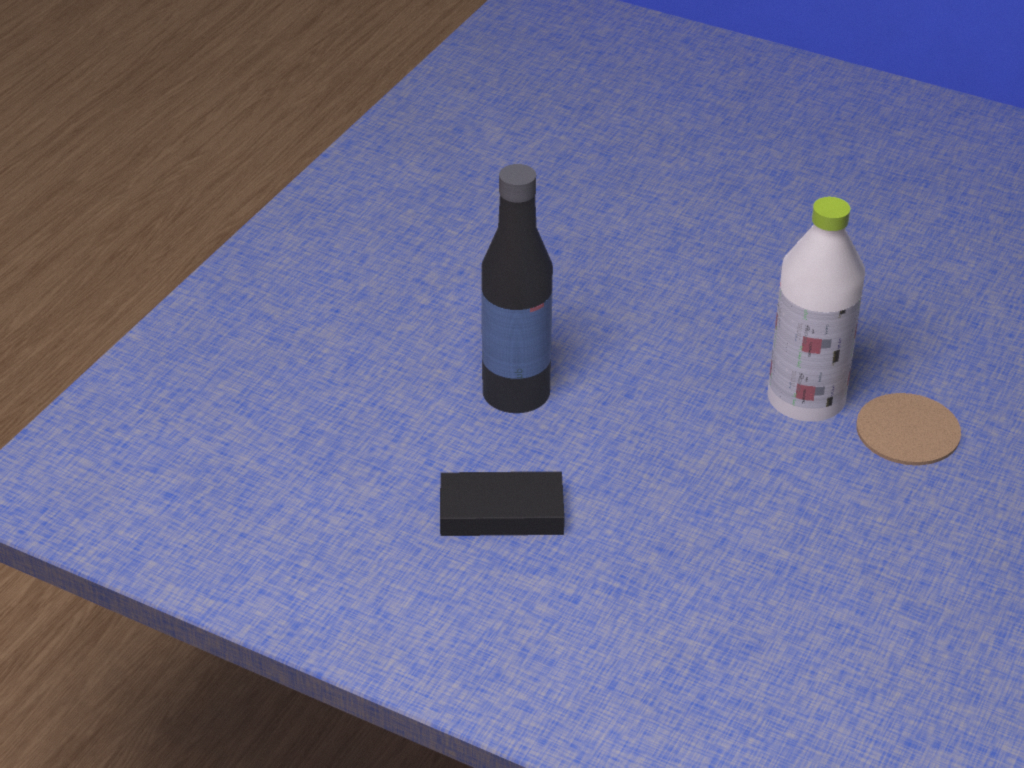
- the coaster at pixel 908,429 camera distance: 1.7 metres
- estimated depth of the bottle at pixel 516,301: 1.6 metres
- distance between the coaster at pixel 908,429 and the box at pixel 501,503: 0.4 metres
